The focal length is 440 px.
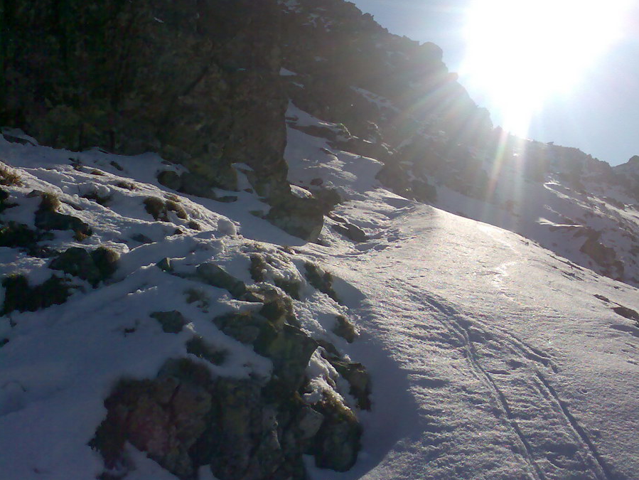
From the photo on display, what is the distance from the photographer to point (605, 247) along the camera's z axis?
43.7m

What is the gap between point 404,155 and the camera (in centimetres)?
5593

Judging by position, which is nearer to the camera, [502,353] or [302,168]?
[502,353]

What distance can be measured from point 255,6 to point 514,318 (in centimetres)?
3692

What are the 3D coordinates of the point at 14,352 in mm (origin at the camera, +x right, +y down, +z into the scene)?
(-5167, 1900, 7518)

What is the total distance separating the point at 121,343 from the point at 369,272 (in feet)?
35.0

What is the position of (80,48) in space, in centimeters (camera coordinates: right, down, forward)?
(-1020, -821, 1870)

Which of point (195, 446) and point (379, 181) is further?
point (379, 181)

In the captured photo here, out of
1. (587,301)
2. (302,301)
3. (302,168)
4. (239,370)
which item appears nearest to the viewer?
(239,370)

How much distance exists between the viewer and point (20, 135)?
16237 mm

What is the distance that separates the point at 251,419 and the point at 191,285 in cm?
315

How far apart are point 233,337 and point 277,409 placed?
1596 mm

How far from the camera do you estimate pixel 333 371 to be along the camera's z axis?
33.1ft

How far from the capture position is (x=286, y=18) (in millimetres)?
78801

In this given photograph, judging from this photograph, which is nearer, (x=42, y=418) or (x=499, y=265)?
(x=42, y=418)

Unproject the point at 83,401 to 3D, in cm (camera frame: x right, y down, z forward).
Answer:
(-366, 250, 689)

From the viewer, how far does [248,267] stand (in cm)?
1105

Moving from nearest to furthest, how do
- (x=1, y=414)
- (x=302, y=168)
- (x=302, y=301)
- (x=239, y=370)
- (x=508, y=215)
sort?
1. (x=1, y=414)
2. (x=239, y=370)
3. (x=302, y=301)
4. (x=302, y=168)
5. (x=508, y=215)

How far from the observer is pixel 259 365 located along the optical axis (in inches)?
330

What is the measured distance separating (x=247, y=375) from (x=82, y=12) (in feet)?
60.2

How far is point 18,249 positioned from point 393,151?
47.6m

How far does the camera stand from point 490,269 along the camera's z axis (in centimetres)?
2050

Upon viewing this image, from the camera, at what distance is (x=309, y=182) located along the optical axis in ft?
112
